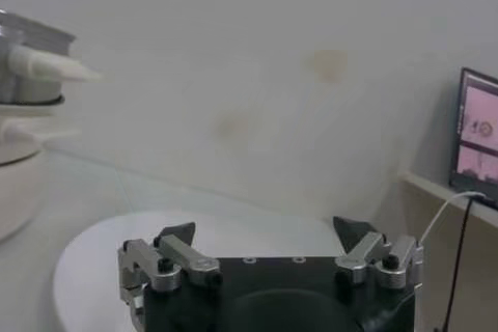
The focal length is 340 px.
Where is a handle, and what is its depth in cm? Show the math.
Location: (36, 64)
Opposite edges: (9, 57), (96, 79)
Apparent size = √((96 - 9)² + (79 - 57)²) = 90 px
Actual size ≈ 7.9 cm
Depth = focal length × actual size / apparent size = 340 × 7.9 / 90 = 29.8 cm
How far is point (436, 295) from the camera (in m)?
0.577
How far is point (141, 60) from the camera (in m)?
0.641
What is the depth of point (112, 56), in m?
0.639
